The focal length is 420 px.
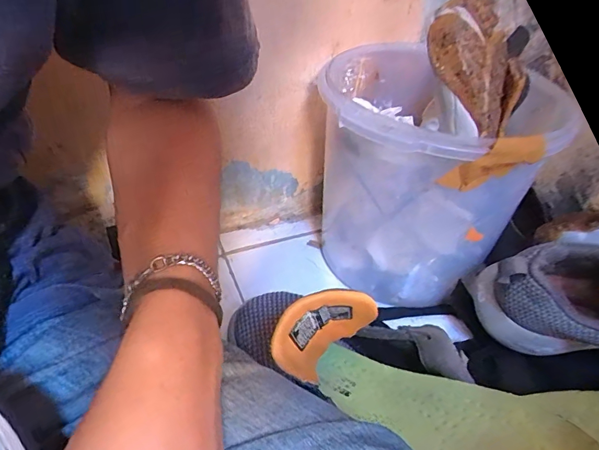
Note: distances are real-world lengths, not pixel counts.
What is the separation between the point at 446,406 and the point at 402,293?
181mm

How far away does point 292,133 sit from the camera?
53.0 cm

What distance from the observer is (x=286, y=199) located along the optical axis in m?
0.600

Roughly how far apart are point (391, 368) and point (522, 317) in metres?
0.126

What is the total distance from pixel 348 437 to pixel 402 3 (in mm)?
472

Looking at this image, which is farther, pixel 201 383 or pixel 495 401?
pixel 495 401

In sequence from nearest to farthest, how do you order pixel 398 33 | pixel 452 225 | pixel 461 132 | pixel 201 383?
pixel 201 383 < pixel 461 132 < pixel 452 225 < pixel 398 33

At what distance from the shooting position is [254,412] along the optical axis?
0.209 meters

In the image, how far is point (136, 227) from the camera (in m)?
0.234

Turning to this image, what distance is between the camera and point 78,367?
22.9 cm

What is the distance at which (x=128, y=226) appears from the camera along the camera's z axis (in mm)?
247

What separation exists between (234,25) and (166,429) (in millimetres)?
222

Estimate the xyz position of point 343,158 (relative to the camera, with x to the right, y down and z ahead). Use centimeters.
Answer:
(4.6, -7.0, 43.7)

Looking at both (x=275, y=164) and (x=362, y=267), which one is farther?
(x=275, y=164)

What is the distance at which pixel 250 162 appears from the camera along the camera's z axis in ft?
1.773

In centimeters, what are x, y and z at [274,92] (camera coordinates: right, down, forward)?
(-3.0, -15.8, 49.8)

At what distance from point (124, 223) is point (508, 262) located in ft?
1.034

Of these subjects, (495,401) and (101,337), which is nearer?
(101,337)

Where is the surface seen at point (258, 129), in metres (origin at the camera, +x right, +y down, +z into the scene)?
(-0.051, -0.119, 0.521)

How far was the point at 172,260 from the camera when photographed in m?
0.198

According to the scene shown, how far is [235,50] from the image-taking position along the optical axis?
264 millimetres

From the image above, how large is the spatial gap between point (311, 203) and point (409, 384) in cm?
33.8

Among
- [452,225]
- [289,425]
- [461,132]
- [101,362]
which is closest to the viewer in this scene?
[289,425]
